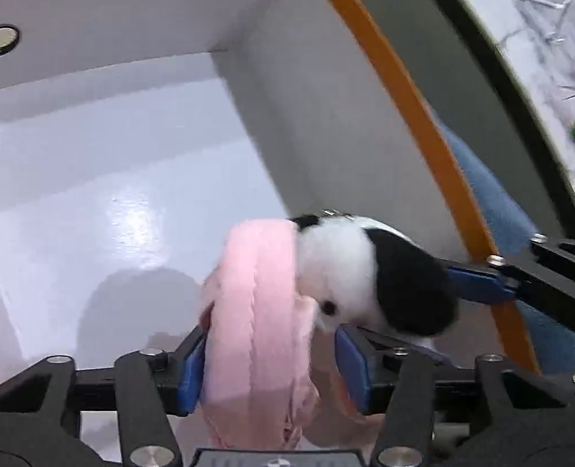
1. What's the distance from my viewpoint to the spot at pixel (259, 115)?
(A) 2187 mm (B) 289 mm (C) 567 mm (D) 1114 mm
(B)
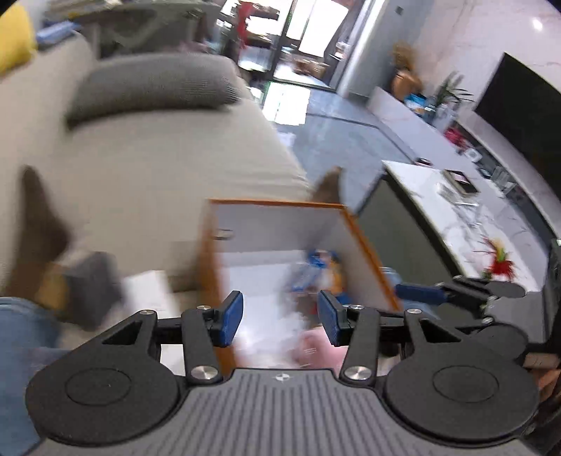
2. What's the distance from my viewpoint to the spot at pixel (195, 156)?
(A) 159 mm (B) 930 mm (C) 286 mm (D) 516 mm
(D)
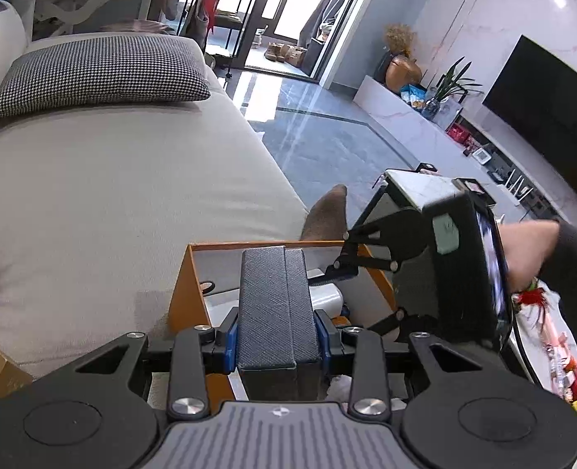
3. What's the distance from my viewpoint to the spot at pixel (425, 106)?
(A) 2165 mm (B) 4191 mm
(A)
